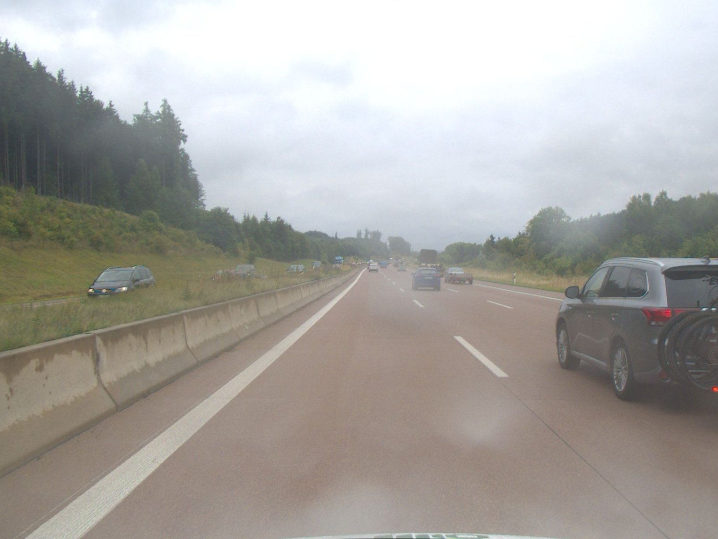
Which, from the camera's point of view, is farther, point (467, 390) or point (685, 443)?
point (467, 390)

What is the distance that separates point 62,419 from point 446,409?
3.85m

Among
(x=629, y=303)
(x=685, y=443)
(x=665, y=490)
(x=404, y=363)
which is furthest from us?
(x=404, y=363)

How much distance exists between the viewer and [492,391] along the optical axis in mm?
9007

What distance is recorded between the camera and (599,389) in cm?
931

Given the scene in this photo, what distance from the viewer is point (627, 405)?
26.7 feet

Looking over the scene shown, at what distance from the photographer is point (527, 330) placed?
17796mm

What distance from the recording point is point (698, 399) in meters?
6.55

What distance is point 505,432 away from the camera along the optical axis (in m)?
6.83

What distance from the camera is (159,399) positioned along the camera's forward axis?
335 inches

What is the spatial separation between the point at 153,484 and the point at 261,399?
330 cm

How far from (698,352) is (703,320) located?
1.00 ft

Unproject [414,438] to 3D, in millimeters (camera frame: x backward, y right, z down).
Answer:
(-6627, 511, 1470)

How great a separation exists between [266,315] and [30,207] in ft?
233

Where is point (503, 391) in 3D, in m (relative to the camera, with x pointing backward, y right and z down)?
(-9.03, 1.81, 1.46)

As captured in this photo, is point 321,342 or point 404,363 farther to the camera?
point 321,342

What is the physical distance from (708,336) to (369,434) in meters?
3.19

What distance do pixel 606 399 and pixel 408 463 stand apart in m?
3.74

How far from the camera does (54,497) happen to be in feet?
16.3

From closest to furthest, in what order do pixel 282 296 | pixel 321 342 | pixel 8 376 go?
1. pixel 8 376
2. pixel 321 342
3. pixel 282 296

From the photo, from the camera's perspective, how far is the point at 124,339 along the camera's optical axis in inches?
335

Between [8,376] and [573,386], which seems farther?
[573,386]

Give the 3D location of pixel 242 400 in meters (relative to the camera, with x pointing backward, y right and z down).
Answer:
(-8.52, -1.35, 1.45)
